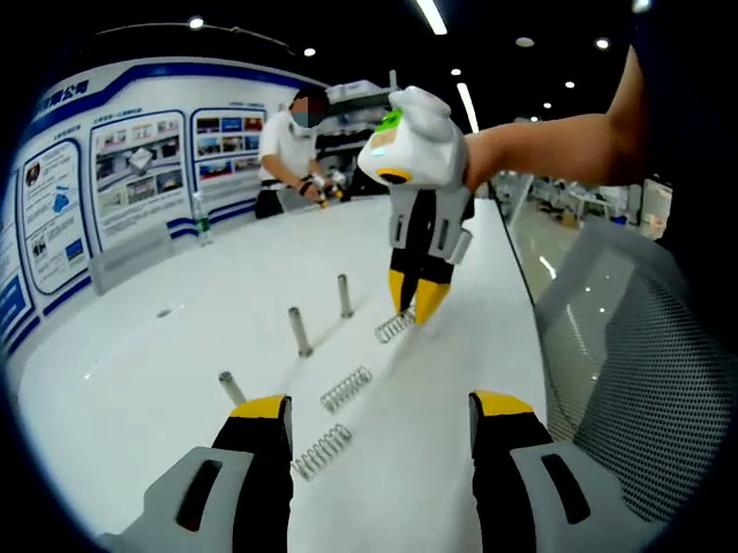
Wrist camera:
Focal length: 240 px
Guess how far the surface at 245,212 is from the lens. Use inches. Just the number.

82.6

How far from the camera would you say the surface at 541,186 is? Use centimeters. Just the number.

402.2

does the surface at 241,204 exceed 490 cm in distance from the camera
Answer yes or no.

No

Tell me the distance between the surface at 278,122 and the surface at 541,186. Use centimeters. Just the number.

511.8

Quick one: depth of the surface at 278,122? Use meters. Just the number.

1.148

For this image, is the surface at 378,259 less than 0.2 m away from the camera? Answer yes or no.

No

